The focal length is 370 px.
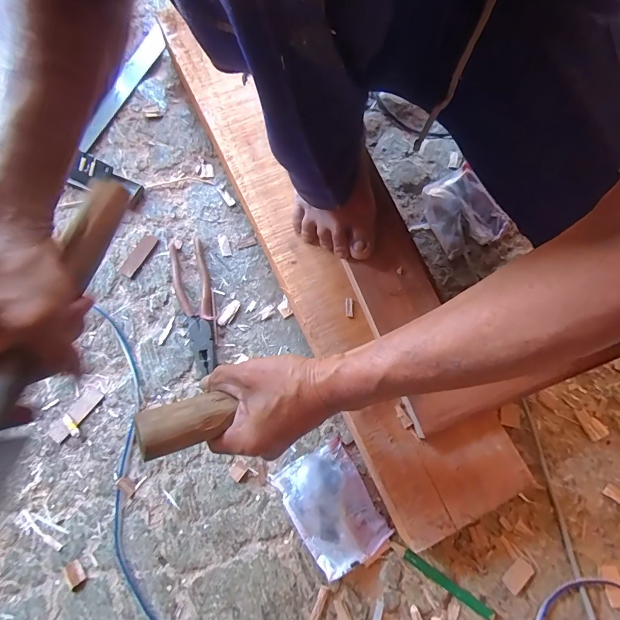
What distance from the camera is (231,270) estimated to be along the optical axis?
537mm

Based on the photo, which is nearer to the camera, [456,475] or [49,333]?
[49,333]

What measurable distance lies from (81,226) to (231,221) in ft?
0.889

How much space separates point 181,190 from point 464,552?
61.9 cm

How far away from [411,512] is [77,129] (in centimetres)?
46.3

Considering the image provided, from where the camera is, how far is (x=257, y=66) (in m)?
0.180

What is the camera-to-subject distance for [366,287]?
0.438 metres

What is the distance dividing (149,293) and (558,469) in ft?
1.936

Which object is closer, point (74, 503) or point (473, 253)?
point (74, 503)

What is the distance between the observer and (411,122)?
2.043 ft

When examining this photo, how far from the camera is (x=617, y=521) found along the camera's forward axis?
0.454 metres

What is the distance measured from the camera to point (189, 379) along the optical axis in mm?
494

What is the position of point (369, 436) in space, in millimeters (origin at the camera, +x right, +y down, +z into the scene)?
(66, 141, 416)

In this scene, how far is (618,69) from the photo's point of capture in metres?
0.299

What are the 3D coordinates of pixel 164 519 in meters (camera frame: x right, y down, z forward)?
(-0.174, 0.251, 0.444)

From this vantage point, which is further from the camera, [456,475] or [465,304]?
[456,475]

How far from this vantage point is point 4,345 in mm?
236

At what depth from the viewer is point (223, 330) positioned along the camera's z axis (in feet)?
1.698

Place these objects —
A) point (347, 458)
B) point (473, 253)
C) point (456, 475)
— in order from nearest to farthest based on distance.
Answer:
point (456, 475) → point (347, 458) → point (473, 253)

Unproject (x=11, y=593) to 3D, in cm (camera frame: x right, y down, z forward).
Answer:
(-33.6, 31.9, 41.9)

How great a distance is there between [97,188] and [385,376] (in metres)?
0.297

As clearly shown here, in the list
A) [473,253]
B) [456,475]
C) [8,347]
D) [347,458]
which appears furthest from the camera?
[473,253]

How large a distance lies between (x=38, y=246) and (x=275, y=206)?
30.1cm
